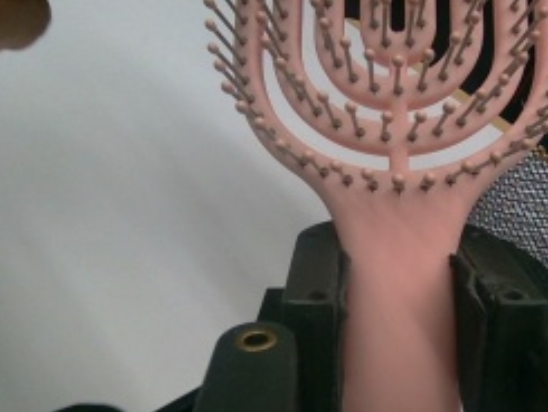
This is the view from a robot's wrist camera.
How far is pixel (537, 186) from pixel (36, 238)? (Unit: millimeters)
199

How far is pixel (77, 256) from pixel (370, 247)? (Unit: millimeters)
142

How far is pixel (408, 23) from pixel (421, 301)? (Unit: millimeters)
52

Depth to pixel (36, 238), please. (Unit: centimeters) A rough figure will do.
20

